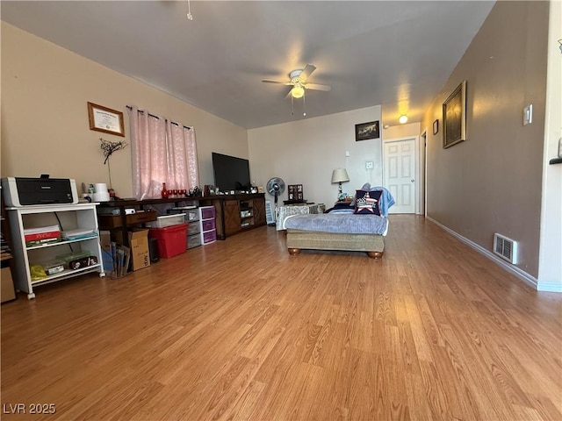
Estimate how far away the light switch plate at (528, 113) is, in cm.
171.8
